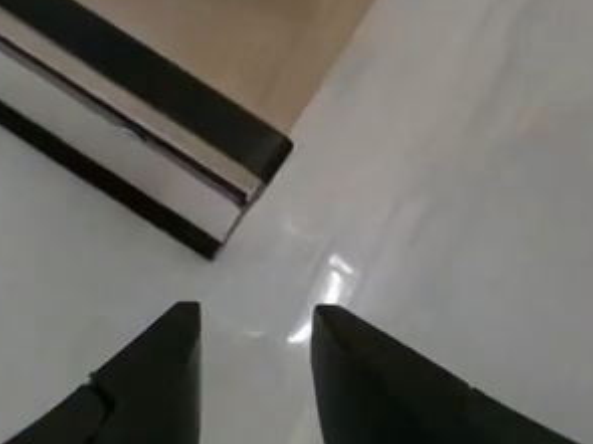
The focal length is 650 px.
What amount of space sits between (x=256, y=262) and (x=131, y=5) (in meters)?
0.176

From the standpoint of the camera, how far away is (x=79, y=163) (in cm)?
31.1

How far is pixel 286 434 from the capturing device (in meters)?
0.316

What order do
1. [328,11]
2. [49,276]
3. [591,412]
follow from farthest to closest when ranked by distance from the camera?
1. [591,412]
2. [49,276]
3. [328,11]

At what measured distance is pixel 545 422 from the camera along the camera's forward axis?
34.2 cm

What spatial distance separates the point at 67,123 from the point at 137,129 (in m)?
0.179

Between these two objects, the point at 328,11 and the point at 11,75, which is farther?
the point at 11,75

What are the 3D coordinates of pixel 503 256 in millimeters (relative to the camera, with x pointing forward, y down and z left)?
(349, 17, -103)

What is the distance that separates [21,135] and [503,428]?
29.3 cm

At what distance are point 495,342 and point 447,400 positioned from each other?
28.3 cm

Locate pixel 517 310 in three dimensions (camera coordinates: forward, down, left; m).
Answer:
(0.347, 0.044, -0.109)

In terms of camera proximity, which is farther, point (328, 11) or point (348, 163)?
point (348, 163)

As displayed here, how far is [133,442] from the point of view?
6.0 centimetres

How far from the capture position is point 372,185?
0.341m

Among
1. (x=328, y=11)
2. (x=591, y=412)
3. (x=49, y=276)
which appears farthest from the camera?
(x=591, y=412)

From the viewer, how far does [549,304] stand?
1.149ft

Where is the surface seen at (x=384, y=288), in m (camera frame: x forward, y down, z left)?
(0.335, 0.033, -0.042)

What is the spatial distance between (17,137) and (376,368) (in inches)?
10.92

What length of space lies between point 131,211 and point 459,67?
0.188 metres

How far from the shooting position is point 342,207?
336mm

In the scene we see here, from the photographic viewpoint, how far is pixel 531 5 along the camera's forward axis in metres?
0.372

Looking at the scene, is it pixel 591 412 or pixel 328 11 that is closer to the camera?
pixel 328 11

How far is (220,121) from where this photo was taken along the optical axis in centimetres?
15.1
